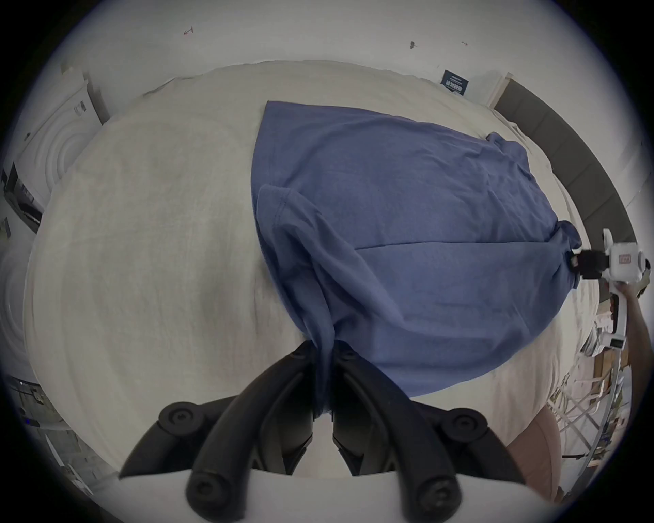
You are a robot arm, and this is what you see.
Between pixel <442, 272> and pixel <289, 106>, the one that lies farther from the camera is pixel <289, 106>.
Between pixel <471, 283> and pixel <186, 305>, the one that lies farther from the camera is pixel <471, 283>.
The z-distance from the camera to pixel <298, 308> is 12 cm.
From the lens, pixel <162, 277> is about 12 cm away.
